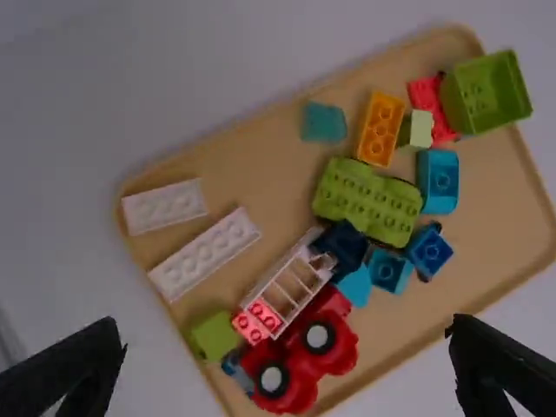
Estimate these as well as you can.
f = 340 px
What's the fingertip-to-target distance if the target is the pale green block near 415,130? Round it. 11 inches
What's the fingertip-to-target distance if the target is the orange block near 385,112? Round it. 11 inches
